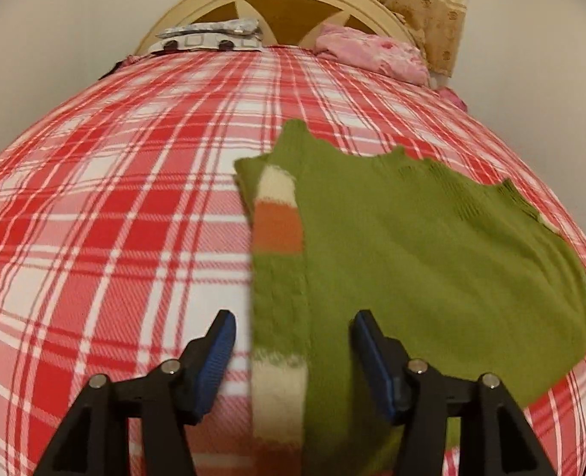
Operator: Which object, the point at (118, 297) or the point at (264, 303), has more distance to the camera?
Robot: point at (118, 297)
Operator: The point at (337, 444) is how far from the point at (435, 159)? Use cm.
Robot: 37.5
Operator: In this picture, how far from the camera is the point at (435, 159)? Use cm.
Robot: 33.3
Operator: Find the depth of the point at (96, 262). Use cm.
Robot: 14.5
Operator: Verify: the point at (257, 93) has smaller depth from the camera than the point at (337, 444).
Robot: Nope
Operator: Is the point at (260, 116) more than 52cm from where the picture was taken?
Robot: Nope
Operator: How far is the point at (264, 303) away from the point at (257, 93)? Use cm.
Robot: 43.4
